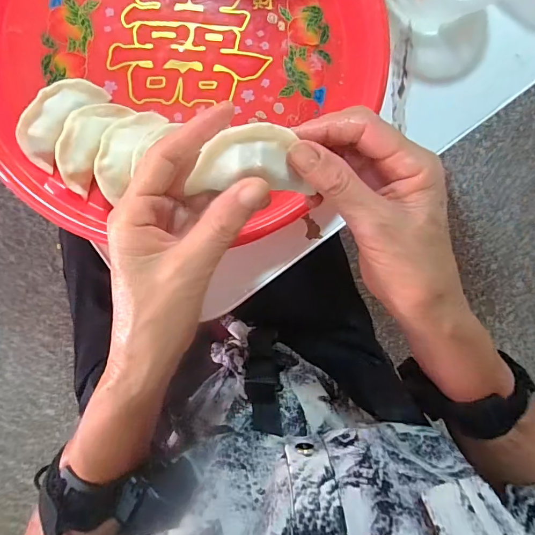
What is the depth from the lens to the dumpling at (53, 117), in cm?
29.9
